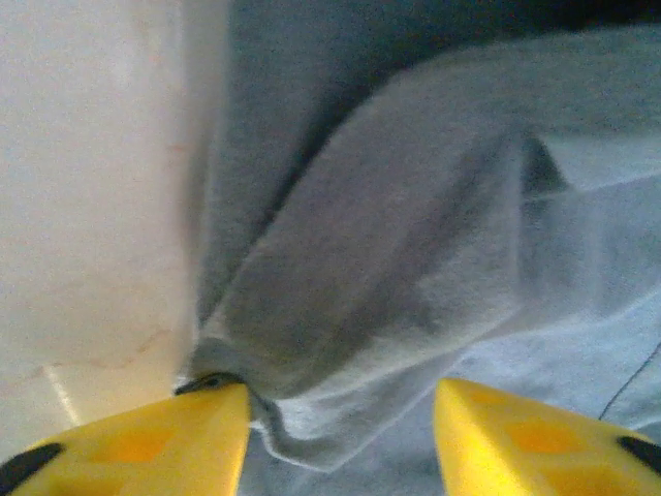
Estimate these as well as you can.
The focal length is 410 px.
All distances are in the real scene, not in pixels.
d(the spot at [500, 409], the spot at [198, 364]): 5.9 cm
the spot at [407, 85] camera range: 6.7 cm
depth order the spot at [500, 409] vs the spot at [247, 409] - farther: The spot at [247, 409]
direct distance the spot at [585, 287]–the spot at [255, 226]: 8.5 cm
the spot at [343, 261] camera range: 7.8 cm
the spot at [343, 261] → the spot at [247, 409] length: 4.5 cm
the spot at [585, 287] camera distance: 10.2 cm
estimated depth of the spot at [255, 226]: 7.1 cm
